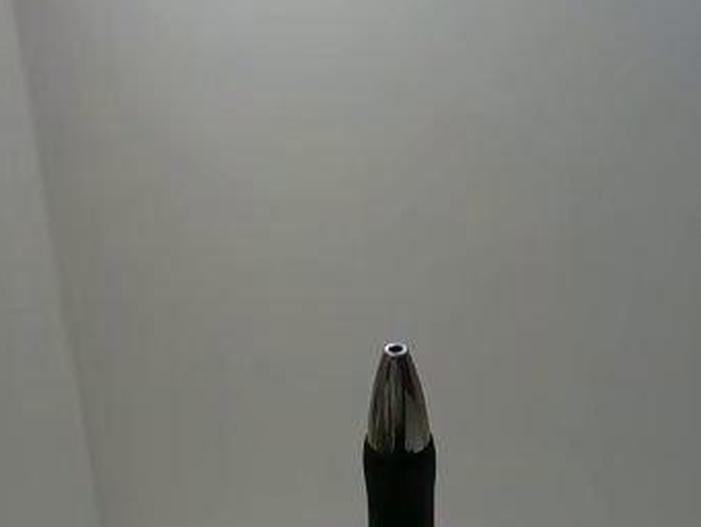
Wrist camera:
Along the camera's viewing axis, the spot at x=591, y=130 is 48 centimeters out.
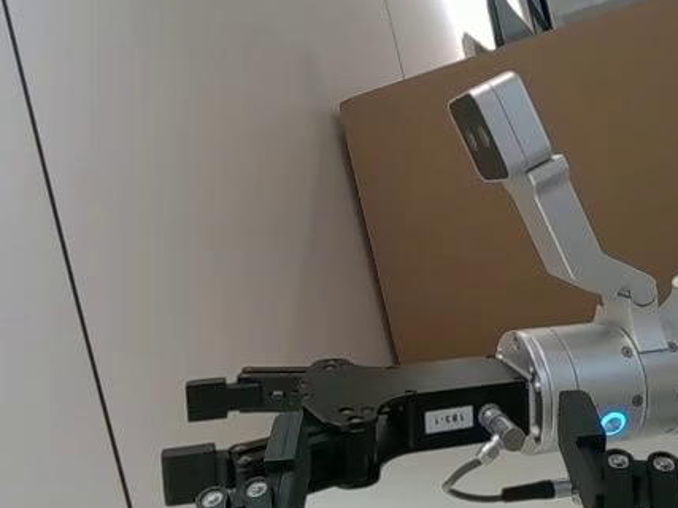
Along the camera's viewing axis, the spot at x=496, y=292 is 92 centimeters out.
